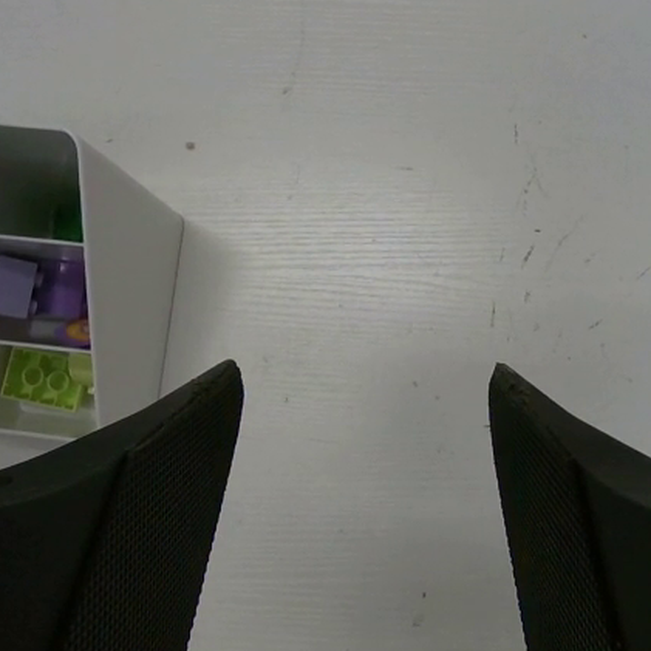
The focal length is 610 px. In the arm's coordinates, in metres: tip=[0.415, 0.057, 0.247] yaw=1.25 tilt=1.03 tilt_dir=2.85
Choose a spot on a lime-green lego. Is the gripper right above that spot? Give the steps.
Lime-green lego: at (36, 378)
Where the gripper would land: (396, 388)
Error right in the picture ≈ -0.220 m
Error up in the picture ≈ 0.005 m
Picture right, in the arm's axes = (cos(yaw), sin(yaw)) = (cos(1.25), sin(1.25)) = (0.315, 0.949)
Picture up, in the arm's axes = (-sin(yaw), cos(yaw)) = (-0.949, 0.315)
Move = error right * picture right + error up * picture up = -0.220 * (0.315, 0.949) + 0.005 * (-0.949, 0.315) = (-0.074, -0.207) m
Target = tip + move = (0.415, 0.057) + (-0.074, -0.207) = (0.341, -0.150) m
Length of the move = sqrt((-0.074)^2 + (-0.207)^2) = 0.220 m
Lined up (within 0.02 m)? 0.220 >= 0.02, so no
